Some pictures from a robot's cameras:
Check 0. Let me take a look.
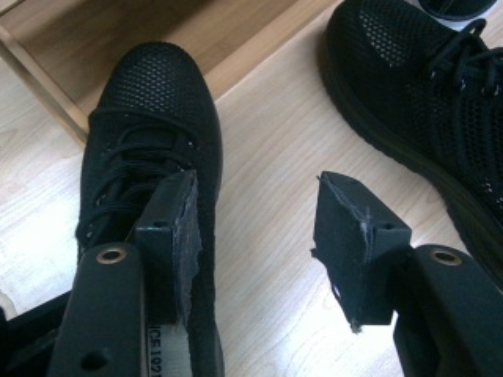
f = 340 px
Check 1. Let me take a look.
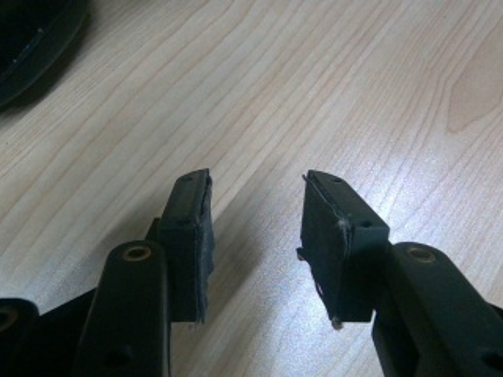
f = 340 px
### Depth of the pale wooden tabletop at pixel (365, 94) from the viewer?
Its depth is about 161mm.

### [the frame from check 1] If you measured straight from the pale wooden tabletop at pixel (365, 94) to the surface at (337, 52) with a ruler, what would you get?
Looks like 25mm.

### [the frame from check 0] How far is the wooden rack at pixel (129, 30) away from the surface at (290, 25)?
Approximately 147mm.

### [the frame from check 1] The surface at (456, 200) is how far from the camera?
I'd estimate 154mm.

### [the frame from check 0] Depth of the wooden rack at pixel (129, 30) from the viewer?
Its depth is about 306mm.

